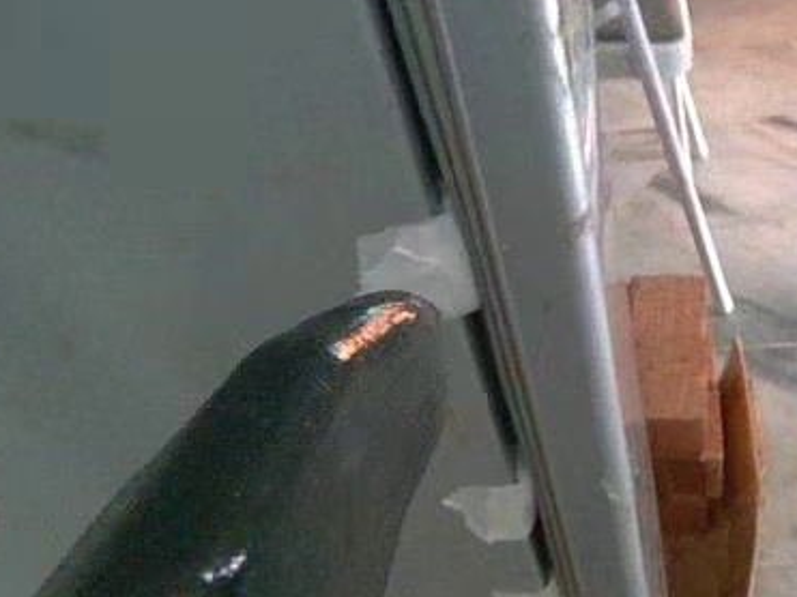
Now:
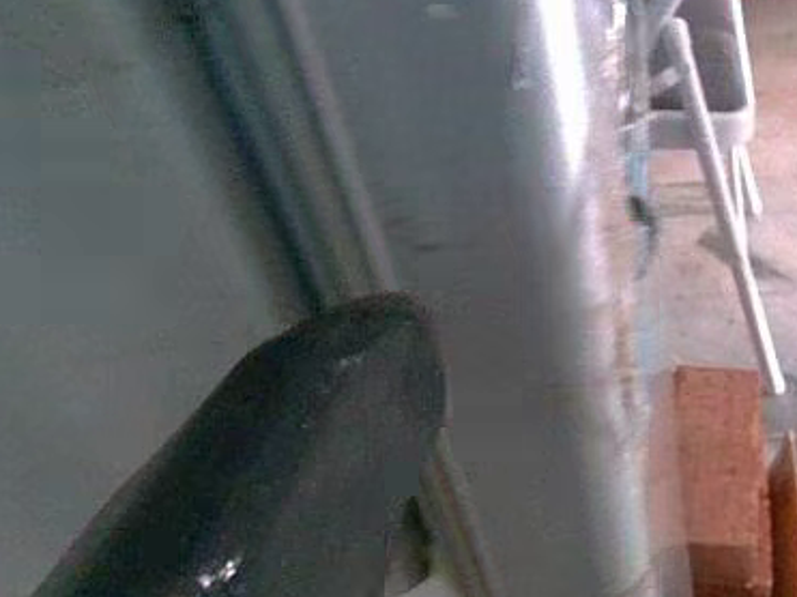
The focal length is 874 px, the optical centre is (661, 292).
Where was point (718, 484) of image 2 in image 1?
[671, 372]
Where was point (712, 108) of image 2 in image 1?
[653, 40]
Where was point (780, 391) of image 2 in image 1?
[730, 311]
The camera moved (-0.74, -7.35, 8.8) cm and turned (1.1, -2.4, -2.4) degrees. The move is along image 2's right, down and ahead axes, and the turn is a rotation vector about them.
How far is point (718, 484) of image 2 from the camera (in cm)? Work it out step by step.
In image 1: (671, 372)
Lens distortion: small
Corrected for the turn = (671, 372) rotated by (-1.1, 2.4, 2.4) degrees = (704, 390)
Shift in y = 390 - 484 = -94 px
Pixels from centre = 390 - 292 = 98 px
Depth = (focal length * move down - pixels from centre * move ahead) / shift = (874 * (-7.35) - 98 * 8.8) / (-94) = (-6423.9 - 862.4) / (-94) = -7286.3 / (-94) = 77.5 cm
